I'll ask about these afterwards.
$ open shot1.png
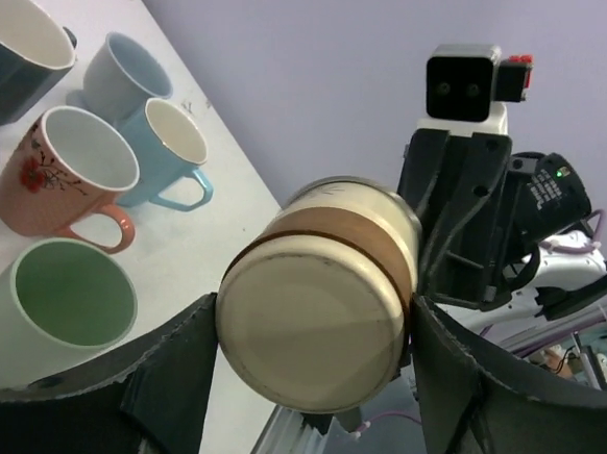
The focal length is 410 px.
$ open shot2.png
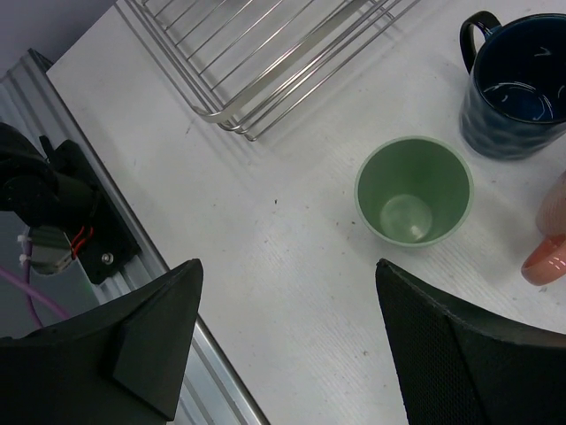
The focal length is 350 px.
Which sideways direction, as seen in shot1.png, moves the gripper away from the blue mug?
right

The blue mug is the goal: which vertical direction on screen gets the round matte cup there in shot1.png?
up

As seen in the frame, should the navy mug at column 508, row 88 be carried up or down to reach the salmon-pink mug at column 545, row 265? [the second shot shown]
down

